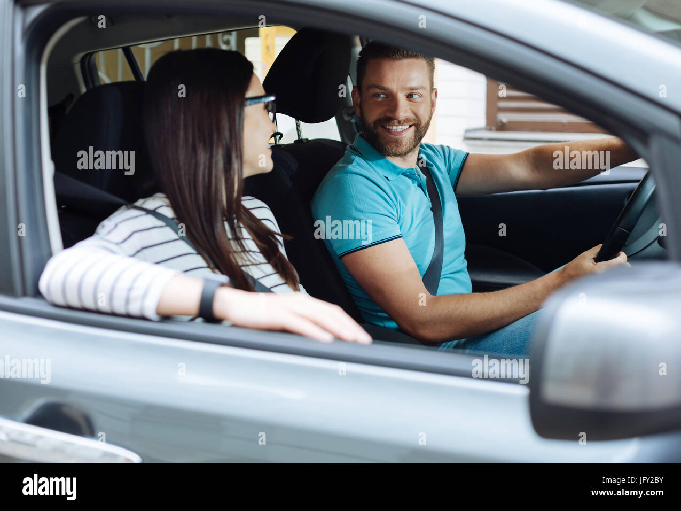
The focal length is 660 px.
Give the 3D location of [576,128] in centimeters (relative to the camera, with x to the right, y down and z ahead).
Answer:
(239, -128, 672)

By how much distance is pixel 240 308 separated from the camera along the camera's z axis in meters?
1.06

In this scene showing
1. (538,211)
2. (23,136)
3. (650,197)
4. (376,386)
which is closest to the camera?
(376,386)

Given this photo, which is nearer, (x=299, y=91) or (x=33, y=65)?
(x=33, y=65)

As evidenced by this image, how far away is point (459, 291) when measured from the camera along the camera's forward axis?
200cm

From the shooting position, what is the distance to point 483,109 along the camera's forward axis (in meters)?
7.53

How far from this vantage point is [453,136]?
7.61 meters

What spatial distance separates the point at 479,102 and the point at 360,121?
5.84 metres

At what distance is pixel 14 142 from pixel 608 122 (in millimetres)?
923

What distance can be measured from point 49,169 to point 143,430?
0.53 m

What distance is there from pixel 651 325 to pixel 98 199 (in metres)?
1.09

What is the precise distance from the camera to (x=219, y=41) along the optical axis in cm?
267

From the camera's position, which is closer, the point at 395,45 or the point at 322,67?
the point at 395,45

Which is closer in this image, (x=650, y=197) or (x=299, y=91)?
(x=650, y=197)

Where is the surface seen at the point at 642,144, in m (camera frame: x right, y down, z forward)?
(0.39, -0.14, 0.86)

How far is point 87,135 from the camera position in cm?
141

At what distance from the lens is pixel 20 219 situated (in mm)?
1108

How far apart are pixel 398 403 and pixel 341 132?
2.26 metres

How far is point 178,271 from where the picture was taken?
1216mm

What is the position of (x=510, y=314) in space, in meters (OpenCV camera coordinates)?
(0.44, 0.15, 1.72)

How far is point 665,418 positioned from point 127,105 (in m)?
1.24

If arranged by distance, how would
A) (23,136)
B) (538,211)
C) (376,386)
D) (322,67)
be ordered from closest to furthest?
(376,386), (23,136), (322,67), (538,211)
